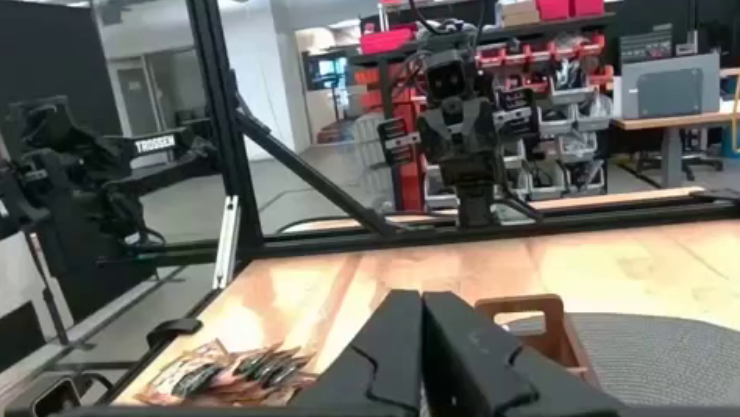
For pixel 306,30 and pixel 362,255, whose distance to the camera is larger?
Pixel 306,30.
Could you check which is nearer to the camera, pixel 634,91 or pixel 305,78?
Pixel 634,91.
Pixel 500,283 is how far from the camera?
0.60m.
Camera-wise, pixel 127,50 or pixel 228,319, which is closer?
Pixel 228,319.
